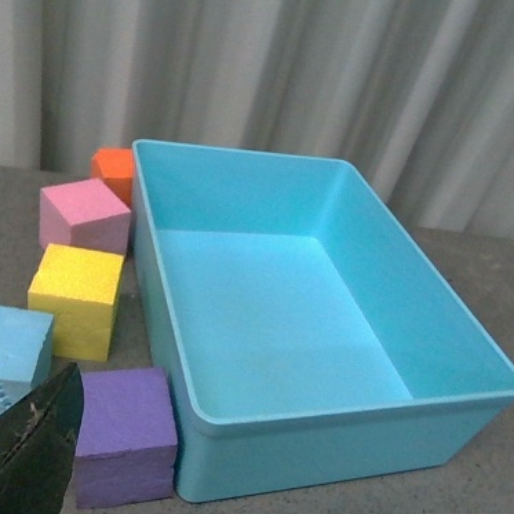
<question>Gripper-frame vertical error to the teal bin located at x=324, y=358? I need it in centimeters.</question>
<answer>down by 25.5</answer>
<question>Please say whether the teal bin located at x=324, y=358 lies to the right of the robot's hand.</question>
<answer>yes</answer>
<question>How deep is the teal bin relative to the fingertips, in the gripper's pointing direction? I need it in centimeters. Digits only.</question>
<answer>30.0</answer>
